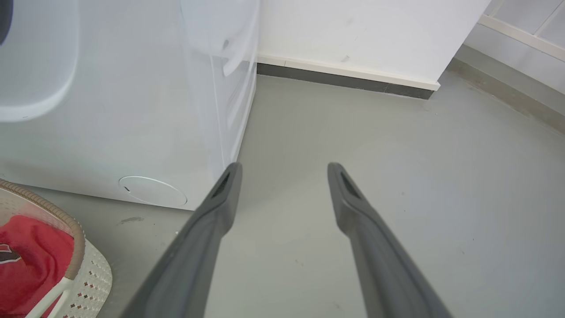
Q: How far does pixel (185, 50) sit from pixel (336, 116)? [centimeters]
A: It comes to 61.7 centimeters.
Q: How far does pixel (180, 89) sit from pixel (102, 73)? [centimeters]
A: It comes to 7.4 centimeters.
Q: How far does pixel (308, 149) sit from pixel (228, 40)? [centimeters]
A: It comes to 37.8 centimeters.
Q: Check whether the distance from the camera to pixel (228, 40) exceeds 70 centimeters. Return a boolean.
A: False
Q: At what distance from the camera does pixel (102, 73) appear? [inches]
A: Around 8.0 inches.
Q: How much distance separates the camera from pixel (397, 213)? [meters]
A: 0.525 meters.
